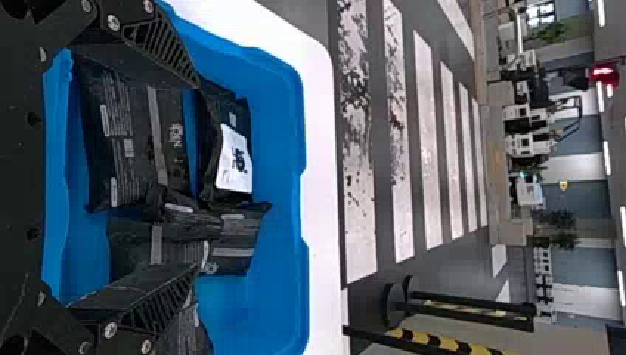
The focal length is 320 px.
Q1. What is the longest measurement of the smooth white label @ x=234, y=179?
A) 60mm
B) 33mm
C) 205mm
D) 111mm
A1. A

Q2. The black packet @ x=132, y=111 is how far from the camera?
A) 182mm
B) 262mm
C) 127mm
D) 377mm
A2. B

